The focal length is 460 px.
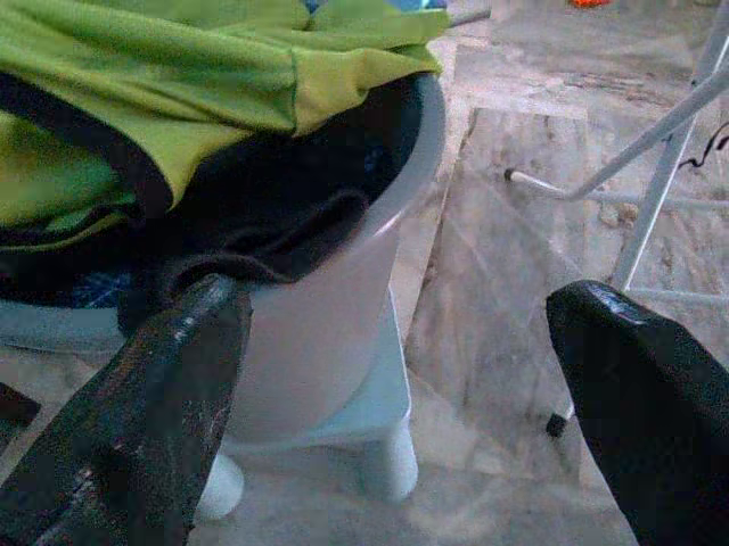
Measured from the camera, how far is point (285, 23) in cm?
27.0

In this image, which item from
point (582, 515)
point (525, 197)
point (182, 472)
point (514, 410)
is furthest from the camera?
point (525, 197)

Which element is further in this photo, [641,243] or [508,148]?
[508,148]

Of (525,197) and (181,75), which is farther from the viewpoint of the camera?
(525,197)

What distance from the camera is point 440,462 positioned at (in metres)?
0.697

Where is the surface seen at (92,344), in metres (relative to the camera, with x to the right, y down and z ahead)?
(-0.099, 0.028, 0.167)

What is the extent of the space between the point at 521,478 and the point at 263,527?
380 mm

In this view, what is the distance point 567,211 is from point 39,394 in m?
1.061

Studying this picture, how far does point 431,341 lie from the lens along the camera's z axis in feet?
2.679

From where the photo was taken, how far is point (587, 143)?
1128 millimetres

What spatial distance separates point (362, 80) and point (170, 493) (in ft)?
0.761

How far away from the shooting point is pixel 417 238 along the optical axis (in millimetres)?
953

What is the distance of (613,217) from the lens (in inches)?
38.63

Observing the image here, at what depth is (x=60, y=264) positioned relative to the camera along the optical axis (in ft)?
0.635

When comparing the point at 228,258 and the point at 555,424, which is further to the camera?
the point at 555,424

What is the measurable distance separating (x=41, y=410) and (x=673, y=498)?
3.007ft

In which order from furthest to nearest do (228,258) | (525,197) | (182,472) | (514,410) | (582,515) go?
(525,197), (514,410), (582,515), (228,258), (182,472)

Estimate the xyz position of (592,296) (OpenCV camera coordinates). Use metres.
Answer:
(0.043, 0.005, 0.086)

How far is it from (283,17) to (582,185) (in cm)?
68.5

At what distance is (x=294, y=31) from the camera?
0.257m

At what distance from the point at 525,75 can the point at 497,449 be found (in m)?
1.051

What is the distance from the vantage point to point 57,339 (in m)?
0.167

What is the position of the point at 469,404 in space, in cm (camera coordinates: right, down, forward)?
(17.1, 22.3, 75.0)
